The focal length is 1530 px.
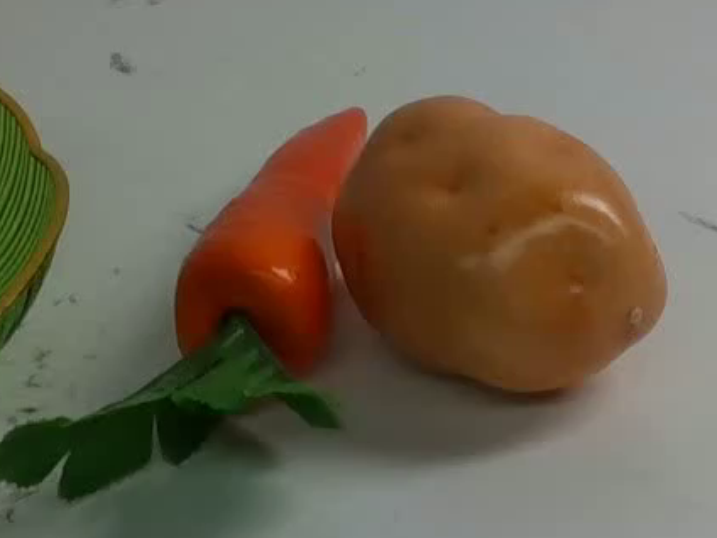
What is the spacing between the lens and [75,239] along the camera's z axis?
475 millimetres

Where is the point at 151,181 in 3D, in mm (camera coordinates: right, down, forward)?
(-66, -28, 499)

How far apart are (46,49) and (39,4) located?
47 mm

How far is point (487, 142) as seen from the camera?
1.185 ft

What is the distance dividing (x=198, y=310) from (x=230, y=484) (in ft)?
0.146

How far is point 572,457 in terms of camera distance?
36.2 centimetres

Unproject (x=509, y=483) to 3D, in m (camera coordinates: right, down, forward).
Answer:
(0.035, 0.050, 0.357)

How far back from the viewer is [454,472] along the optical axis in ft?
1.189

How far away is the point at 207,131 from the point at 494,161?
0.620ft

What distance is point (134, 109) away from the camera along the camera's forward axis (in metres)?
0.542

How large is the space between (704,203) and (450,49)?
0.138m

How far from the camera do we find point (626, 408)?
375 millimetres

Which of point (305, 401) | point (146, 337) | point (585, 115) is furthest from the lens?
point (585, 115)

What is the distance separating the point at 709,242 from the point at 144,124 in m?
0.204

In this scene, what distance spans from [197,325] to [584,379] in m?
0.098

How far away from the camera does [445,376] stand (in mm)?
394

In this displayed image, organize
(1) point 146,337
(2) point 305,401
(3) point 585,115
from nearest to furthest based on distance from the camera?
(2) point 305,401 < (1) point 146,337 < (3) point 585,115

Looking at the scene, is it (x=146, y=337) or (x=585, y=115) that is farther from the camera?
(x=585, y=115)

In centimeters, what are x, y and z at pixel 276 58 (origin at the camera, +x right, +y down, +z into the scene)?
(-2.9, -7.6, 56.5)

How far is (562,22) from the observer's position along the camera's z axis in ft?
1.852

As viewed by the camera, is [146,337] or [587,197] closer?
[587,197]

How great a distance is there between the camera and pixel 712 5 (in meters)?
0.561

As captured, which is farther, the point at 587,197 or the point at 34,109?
the point at 34,109
